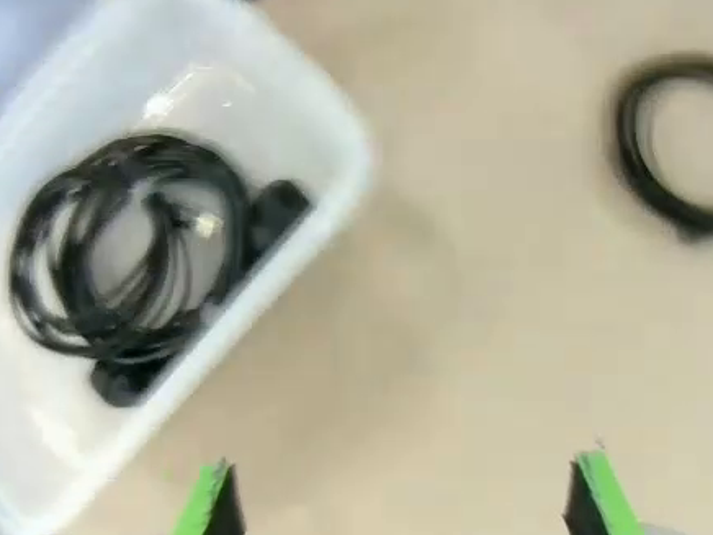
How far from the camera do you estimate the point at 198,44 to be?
0.405 metres

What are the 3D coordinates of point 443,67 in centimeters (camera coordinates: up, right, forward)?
(14.5, 6.1, 40.9)

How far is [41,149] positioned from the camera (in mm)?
373

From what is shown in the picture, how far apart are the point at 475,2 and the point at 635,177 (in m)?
0.176

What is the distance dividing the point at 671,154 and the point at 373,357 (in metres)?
0.259

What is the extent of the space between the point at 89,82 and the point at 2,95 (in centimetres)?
129.4

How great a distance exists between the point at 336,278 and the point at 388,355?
0.063 meters

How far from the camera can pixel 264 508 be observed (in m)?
0.399

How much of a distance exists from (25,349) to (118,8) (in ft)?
0.895

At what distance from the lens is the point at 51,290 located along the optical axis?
1.406ft

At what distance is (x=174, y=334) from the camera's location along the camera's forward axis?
365 millimetres

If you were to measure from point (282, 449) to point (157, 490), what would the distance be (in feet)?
0.355

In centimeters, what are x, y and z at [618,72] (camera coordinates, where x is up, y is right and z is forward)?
(14.7, 19.0, 39.1)

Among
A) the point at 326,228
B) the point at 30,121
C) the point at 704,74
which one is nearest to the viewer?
the point at 326,228

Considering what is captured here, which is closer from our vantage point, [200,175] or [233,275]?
[233,275]

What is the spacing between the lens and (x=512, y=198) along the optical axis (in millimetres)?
394

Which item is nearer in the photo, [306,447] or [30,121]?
[30,121]

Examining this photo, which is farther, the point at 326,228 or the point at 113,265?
the point at 113,265

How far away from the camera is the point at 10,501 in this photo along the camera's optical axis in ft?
1.097

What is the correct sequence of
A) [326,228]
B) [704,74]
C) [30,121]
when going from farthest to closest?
1. [704,74]
2. [30,121]
3. [326,228]

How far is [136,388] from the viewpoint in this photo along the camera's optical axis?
0.362 meters

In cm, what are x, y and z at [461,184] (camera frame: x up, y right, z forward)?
(5.8, 7.2, 40.0)

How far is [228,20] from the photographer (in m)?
0.320
